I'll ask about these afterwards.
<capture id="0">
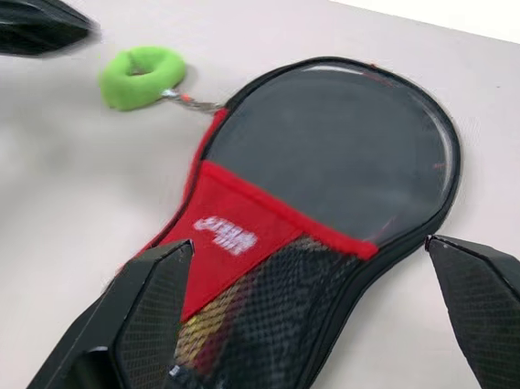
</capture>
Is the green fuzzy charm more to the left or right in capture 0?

Left.

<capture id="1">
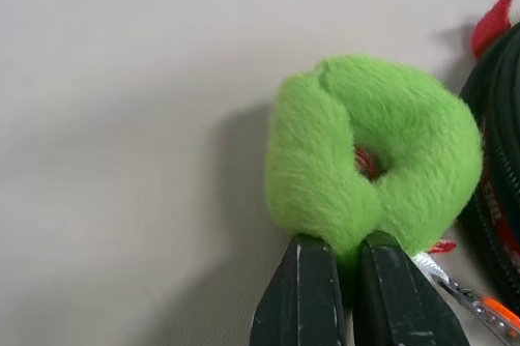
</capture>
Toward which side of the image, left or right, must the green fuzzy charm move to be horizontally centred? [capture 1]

Left.

